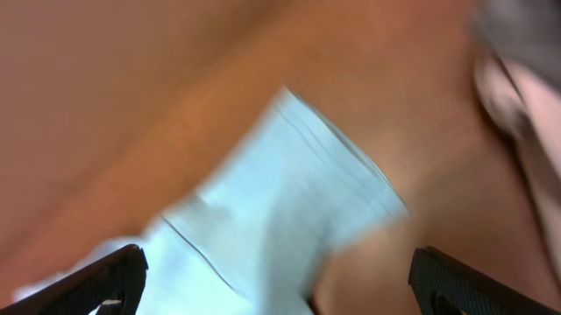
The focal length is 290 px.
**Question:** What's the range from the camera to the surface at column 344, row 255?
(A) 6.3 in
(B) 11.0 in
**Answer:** (A)

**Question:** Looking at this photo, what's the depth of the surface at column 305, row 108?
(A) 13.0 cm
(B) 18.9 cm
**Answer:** (B)

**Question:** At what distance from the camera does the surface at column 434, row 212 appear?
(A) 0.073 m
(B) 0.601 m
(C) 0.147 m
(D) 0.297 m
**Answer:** (C)

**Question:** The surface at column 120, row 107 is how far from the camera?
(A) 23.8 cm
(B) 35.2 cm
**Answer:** (A)

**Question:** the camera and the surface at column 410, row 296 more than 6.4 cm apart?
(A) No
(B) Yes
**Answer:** (B)

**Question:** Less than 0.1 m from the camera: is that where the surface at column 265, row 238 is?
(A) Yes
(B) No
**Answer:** (B)

